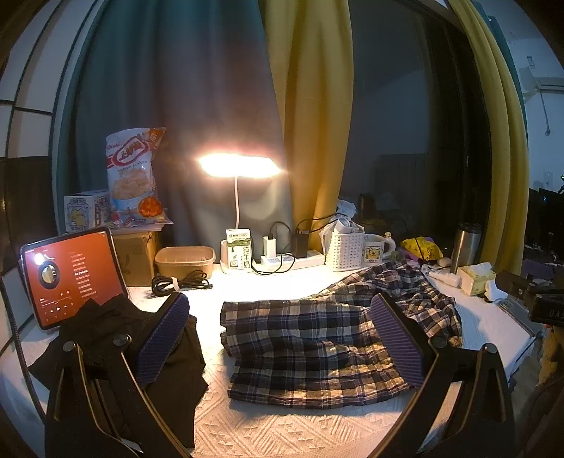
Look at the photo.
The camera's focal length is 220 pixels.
Looking at pixel column 402, row 304 and pixel column 286, row 338, the one further back is pixel column 402, row 304.
Pixel column 105, row 292 sits 33.5 cm from the camera.
From the viewpoint of this photo, pixel column 163, row 350 is 7.5 cm away.
The distance from the camera to pixel column 206, row 311 is 41.6 cm.
The range from the camera to pixel column 293, row 344 is 28.9 cm.
Pixel column 235, row 115 lies at roughly 49.3 cm from the camera.
The estimated distance from pixel column 402, row 304 to pixel column 235, row 115 is 60.9 cm.
The direct distance between pixel column 105, row 292 and pixel column 293, row 344 works out to 39.4 cm.
